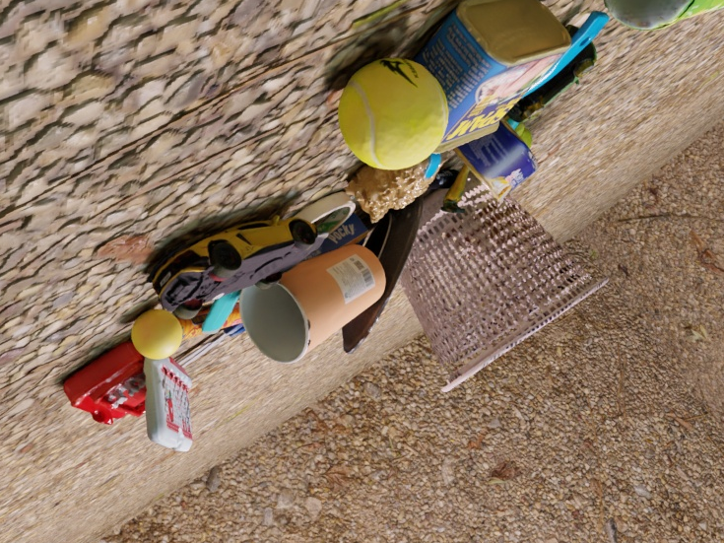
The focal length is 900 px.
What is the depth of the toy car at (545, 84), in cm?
74.5
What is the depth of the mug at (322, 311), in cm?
79.3
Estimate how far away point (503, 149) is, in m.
0.952
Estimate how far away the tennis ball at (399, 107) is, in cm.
53.8
